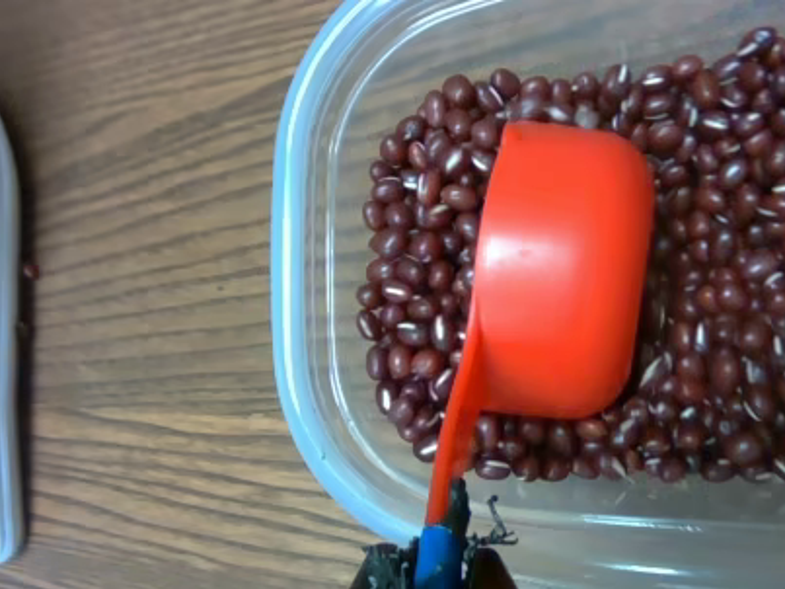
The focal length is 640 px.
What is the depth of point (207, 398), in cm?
22.8
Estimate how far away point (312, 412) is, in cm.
12.3
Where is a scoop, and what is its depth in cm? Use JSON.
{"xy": [569, 196], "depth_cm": 11.3}
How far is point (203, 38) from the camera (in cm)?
23.8
